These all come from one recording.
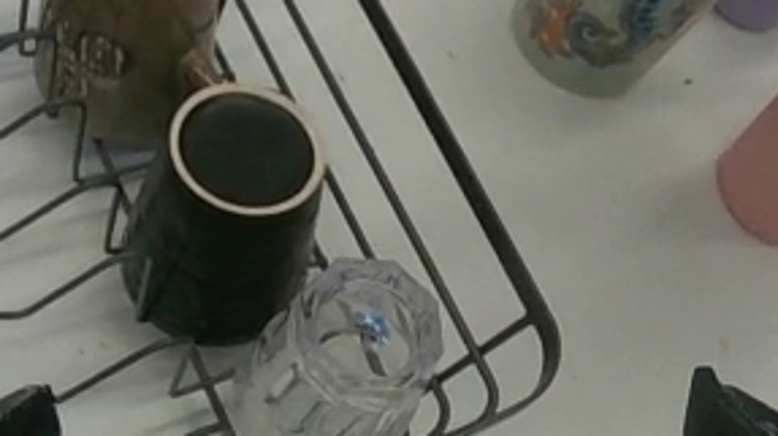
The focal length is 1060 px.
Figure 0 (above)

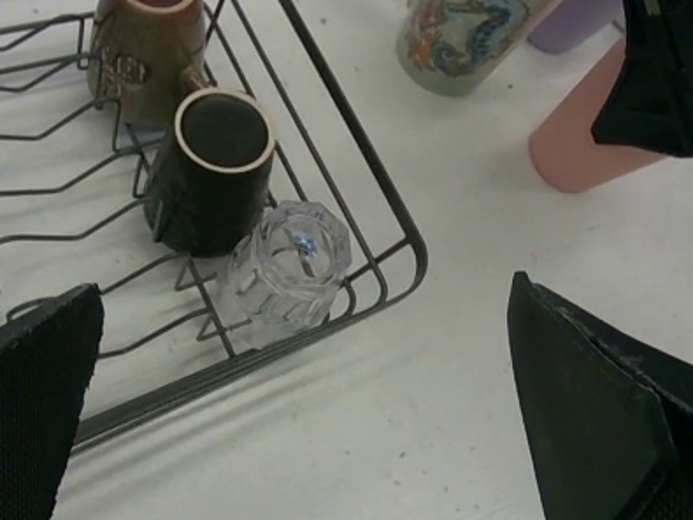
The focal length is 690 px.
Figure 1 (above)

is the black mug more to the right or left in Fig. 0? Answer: Left
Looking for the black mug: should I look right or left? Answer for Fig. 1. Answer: Left
